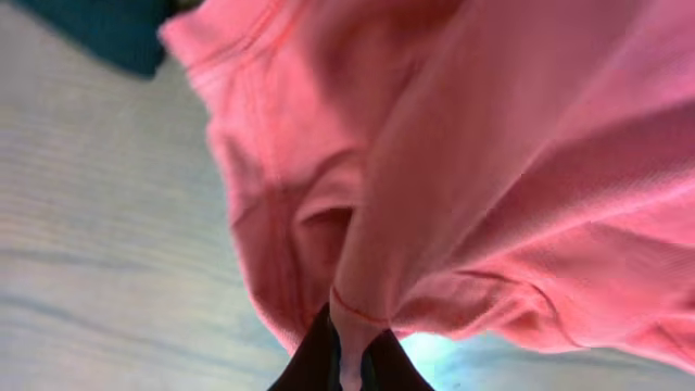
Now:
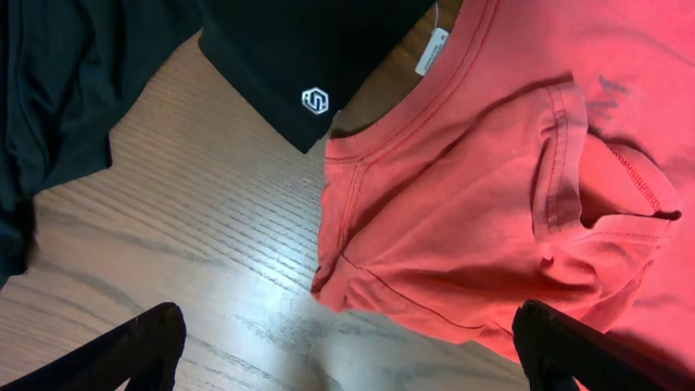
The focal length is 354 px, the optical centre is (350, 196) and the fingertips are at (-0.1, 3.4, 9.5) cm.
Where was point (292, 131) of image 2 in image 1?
[117, 47]
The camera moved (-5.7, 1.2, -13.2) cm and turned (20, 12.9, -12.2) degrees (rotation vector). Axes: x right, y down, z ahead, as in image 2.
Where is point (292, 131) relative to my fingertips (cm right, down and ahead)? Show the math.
In image 1: (117, 47)
Lens distortion: small
Without the rotation = (117, 47) rotated by (-20, -12.9, 12.2) degrees = (47, 109)
Disparity in x = 47 - 292 = -245 px
Pixels from centre = 47 - 350 = -303 px
Depth = (focal length × move right - pixels from centre × move ahead) / disparity = (354 × (-5.7) - (-303) × (-13.2)) / (-245) = (-2017.8 - 3999.6) / (-245) = -6017.4 / (-245) = 24.6 cm
Right of the camera = (x - centre x) × depth / focal length = (292 - 350) × 24.6 / 354 = -4.0 cm
Down from the camera = (y - centre y) × depth / focal length = (131 - 196) × 24.6 / 354 = -4.5 cm
Offset = (right, down, depth) - fingertips = (-4.0, -4.5, 24.6) - (-0.1, 3.4, 9.5) = (-3.9, -7.9, 15.1) cm
Between the fingers? no
